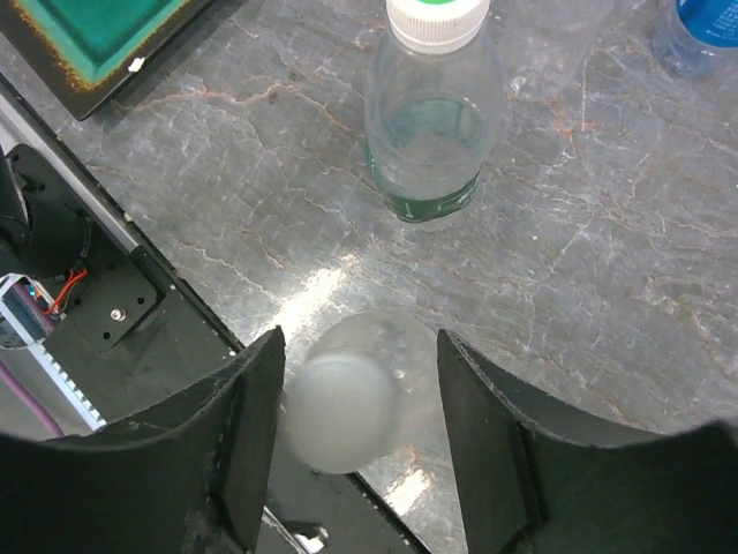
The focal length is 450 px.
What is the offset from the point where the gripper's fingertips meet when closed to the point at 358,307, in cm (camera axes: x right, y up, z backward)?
(-0.5, -0.2, -20.1)

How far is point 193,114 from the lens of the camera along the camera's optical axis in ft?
1.271

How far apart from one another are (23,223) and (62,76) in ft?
0.587

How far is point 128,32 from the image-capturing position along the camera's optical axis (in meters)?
0.392

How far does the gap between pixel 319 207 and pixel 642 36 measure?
0.286 meters

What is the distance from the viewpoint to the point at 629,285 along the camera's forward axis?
327 mm

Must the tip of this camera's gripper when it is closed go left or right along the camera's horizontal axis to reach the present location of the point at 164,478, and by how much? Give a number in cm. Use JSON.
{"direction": "left", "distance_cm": 2.6}

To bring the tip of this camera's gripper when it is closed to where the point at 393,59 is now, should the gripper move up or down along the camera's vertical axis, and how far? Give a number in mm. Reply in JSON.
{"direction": "up", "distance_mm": 96}

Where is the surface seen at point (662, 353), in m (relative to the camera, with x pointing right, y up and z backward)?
(0.211, -0.054, -0.318)

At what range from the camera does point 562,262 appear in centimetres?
33.5

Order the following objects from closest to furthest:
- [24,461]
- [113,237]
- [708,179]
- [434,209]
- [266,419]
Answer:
[24,461], [266,419], [434,209], [708,179], [113,237]

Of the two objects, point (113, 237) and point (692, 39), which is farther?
point (113, 237)

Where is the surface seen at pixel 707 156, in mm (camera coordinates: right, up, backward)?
(253, 90, -331)

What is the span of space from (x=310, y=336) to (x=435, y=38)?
0.254 m

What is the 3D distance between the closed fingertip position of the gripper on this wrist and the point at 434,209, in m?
0.148

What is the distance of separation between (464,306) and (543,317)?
0.191 ft

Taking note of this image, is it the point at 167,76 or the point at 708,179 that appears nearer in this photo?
the point at 708,179

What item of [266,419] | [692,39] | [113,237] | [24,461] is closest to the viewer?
[24,461]

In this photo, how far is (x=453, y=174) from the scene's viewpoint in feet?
0.723

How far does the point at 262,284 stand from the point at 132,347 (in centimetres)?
11.9

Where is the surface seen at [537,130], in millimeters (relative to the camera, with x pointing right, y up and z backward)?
(133, 114, -349)

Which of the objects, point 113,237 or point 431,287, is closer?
point 431,287

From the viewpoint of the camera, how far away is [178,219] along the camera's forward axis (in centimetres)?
37.7

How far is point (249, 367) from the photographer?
10.9 centimetres

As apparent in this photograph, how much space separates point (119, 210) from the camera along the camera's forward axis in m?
0.395

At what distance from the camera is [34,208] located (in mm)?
321

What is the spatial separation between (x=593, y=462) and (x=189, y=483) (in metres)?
0.057
